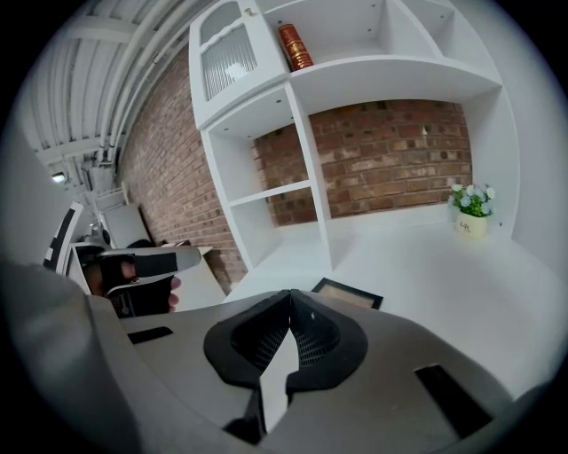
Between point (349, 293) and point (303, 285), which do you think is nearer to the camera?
point (349, 293)

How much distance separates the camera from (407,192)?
17.83 inches

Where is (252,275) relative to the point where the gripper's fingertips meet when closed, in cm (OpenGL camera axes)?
(-12.0, -11.1, -32.7)

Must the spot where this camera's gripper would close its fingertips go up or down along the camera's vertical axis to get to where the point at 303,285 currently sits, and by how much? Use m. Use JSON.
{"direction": "down", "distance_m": 0.099}

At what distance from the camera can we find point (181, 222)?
1.017 meters

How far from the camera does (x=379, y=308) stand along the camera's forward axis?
205 mm

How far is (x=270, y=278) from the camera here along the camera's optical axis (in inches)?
15.50

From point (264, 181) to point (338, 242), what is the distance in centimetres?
45.4

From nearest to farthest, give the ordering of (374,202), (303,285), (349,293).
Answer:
(349,293) < (303,285) < (374,202)

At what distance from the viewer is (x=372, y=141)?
0.431 metres

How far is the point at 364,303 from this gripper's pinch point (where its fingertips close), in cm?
21.8

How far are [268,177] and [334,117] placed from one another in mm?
398

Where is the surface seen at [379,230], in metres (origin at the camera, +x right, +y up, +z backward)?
(0.346, -0.013, -0.460)

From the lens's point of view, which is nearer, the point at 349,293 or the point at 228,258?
the point at 349,293

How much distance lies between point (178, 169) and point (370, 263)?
50.75 inches

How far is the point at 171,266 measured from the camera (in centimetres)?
10.2

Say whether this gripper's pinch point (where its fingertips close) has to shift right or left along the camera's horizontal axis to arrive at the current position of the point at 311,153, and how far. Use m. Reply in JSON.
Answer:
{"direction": "right", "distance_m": 0.055}

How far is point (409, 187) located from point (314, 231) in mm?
461

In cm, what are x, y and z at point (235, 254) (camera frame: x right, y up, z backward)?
(-39.0, -19.2, -91.8)

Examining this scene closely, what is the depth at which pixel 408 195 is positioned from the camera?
1.493 ft

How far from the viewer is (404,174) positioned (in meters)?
0.433

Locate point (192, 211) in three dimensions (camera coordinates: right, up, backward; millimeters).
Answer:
(-766, 127, -913)

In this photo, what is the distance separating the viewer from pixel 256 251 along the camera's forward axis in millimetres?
487

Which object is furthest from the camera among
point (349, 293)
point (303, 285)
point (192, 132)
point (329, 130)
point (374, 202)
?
point (192, 132)

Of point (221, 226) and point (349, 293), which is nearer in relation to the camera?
point (349, 293)

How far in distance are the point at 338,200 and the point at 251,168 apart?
15.66 inches

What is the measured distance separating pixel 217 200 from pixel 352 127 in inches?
32.55
